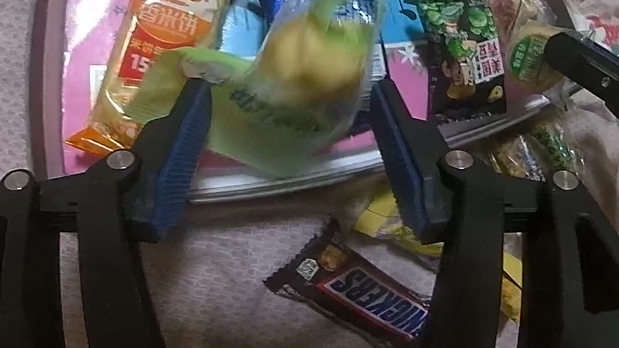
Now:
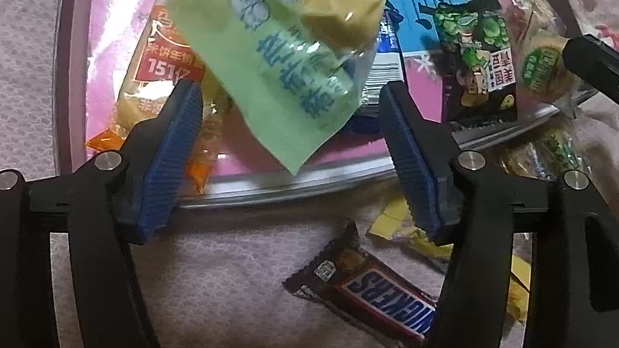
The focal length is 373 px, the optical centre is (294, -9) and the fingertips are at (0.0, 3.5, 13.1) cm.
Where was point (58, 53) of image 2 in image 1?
[33, 49]
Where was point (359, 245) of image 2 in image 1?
[342, 242]
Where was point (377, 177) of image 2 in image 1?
[362, 172]
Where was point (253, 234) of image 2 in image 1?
[233, 231]
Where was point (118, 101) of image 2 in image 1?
[99, 98]
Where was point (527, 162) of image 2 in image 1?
[518, 155]
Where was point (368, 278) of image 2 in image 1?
[352, 277]
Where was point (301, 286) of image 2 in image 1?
[283, 285]
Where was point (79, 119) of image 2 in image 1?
[55, 115]
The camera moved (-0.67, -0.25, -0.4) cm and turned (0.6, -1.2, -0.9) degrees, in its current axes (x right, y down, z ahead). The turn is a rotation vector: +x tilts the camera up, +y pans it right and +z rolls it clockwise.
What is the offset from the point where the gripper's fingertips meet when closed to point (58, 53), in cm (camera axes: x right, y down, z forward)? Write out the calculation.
Same point in image 1: (33, 49)
Lens distortion: too large to triangulate
Depth: about 11.8 cm
Right of the camera: about -8.8 cm
Down from the camera: about 2.3 cm
Offset = (right, down, depth) - fingertips = (-8.8, 2.3, 11.8) - (0.0, 3.5, 13.1) = (-8.8, -1.2, -1.3) cm
Is that point where the fingertips would close? no
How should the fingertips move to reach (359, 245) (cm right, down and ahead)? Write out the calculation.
Same point in image 1: (342, 242)
Lens distortion: too large to triangulate
Depth: about 13.1 cm
Right of the camera: about 2.8 cm
Down from the camera: about 10.9 cm
Offset = (right, down, depth) - fingertips = (2.8, 10.9, 13.1) - (0.0, 3.5, 13.1) = (2.8, 7.4, 0.0) cm
Is that point where the fingertips would close? no
